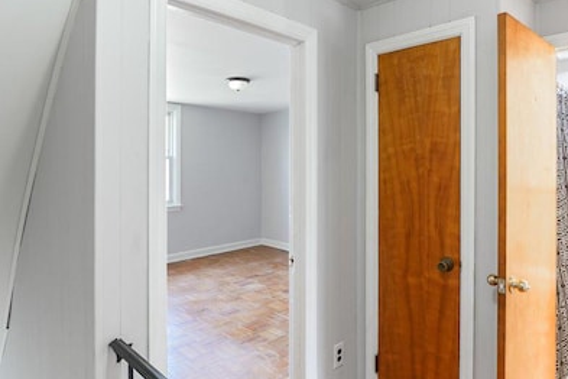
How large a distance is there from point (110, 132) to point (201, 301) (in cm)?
325

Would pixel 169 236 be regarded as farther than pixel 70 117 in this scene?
Yes

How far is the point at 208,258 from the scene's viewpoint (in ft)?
20.7

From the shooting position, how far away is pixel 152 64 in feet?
4.86

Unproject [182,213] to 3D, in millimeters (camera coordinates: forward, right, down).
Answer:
(6130, -1528, 357)

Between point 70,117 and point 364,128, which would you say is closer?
point 70,117

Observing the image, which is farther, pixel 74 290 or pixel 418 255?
pixel 418 255

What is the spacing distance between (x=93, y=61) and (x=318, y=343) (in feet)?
5.57

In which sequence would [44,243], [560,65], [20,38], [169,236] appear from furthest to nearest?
1. [169,236]
2. [560,65]
3. [44,243]
4. [20,38]

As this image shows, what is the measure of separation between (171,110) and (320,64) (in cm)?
432

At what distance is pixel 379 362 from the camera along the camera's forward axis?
7.45 feet

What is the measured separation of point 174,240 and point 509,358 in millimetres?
5107

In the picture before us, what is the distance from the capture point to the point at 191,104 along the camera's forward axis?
612 cm

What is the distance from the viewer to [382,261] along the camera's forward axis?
7.32 ft

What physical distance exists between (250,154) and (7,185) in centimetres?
537

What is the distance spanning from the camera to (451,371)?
1947 millimetres

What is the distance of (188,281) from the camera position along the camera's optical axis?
507 cm

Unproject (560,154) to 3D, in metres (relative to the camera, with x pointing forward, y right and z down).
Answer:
(2.72, 1.97, -0.25)

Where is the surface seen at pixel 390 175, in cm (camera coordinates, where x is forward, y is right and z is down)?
(216, 60, -8)

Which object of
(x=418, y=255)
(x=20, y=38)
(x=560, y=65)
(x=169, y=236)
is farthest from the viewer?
(x=169, y=236)

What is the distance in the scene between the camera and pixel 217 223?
6.58m

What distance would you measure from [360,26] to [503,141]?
1133 millimetres

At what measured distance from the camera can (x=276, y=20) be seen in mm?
1865
